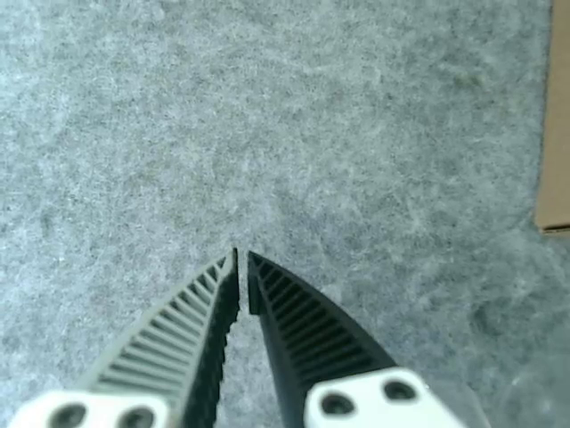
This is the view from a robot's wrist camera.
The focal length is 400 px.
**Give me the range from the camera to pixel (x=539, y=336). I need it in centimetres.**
16.0

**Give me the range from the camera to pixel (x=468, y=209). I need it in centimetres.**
16.8

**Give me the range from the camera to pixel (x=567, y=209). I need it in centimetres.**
14.8

